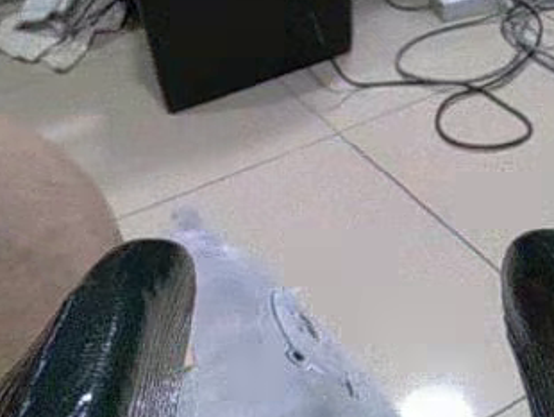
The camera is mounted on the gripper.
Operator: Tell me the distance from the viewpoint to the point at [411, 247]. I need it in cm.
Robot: 96.4 cm.
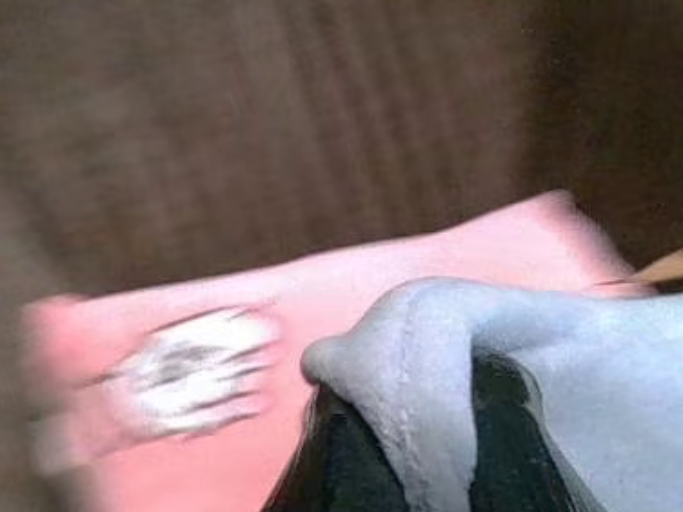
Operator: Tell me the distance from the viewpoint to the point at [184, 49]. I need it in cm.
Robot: 48.3 cm.
